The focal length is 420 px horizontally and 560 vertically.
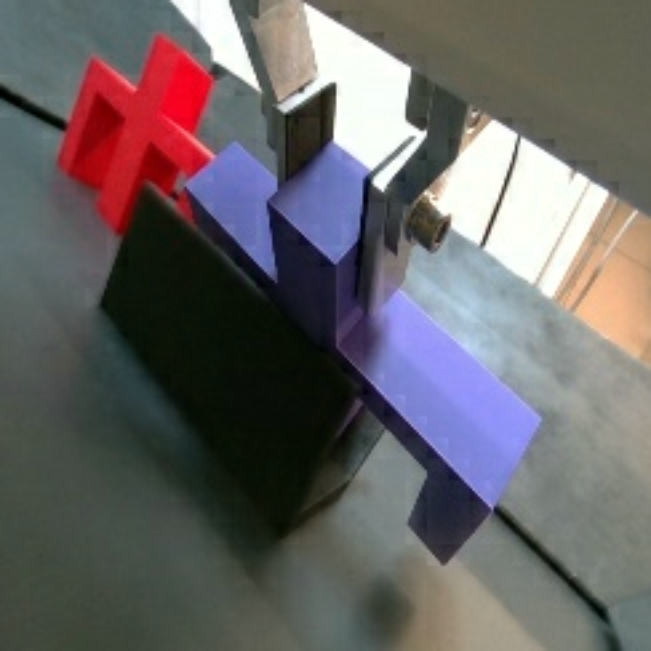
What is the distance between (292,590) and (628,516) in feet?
1.058

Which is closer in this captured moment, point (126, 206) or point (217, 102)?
point (126, 206)

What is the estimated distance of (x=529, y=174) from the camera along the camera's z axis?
586 mm

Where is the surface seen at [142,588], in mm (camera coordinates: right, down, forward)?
(-44, 48, 98)

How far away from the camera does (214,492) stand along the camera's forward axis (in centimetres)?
14.2

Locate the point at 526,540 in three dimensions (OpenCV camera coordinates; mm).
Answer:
(154, 123, 320)

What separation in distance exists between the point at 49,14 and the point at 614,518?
606 mm

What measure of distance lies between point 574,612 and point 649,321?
185.8 centimetres

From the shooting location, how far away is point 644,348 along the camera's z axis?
170.1 cm

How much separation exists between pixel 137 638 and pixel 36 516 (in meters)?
0.033

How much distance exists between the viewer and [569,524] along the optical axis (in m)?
0.324

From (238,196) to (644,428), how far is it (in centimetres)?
38.4

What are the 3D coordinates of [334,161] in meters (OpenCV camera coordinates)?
(0.003, -0.041, 0.141)

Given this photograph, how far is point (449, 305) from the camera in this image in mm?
424

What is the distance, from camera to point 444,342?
0.495 ft

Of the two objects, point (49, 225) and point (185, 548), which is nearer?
point (185, 548)

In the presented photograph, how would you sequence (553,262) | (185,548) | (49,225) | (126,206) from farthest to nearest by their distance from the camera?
1. (553,262)
2. (126,206)
3. (49,225)
4. (185,548)

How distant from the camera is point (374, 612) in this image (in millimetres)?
146

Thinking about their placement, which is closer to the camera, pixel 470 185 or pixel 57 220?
pixel 57 220

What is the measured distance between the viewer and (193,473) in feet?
0.467

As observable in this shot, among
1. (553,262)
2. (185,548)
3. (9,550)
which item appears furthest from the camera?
(553,262)

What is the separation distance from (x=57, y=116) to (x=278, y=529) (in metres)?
0.408

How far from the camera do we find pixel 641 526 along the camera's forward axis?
0.327m
